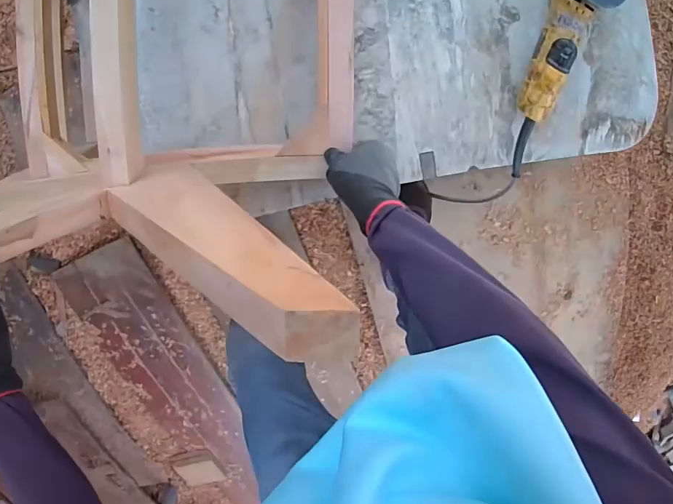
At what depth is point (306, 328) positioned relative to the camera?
0.717 ft

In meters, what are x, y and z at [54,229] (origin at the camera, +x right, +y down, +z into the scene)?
(-0.284, -0.031, 0.391)

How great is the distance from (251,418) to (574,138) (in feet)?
2.176

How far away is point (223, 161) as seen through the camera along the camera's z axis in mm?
584

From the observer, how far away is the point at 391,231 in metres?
0.441

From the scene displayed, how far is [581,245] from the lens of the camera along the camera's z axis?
1129 mm

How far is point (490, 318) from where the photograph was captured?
0.324 m

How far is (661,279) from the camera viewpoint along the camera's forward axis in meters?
1.158

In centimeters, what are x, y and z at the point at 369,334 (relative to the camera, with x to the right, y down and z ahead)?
(9.6, 23.6, 127.3)

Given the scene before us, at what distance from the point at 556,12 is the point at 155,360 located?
128.7 centimetres

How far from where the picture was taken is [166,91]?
59.7cm

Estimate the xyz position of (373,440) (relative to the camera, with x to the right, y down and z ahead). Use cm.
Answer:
(2.1, 9.9, 22.1)

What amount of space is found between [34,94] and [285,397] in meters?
0.572

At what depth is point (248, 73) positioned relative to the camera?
1.960 feet

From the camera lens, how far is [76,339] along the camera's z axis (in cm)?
115.4
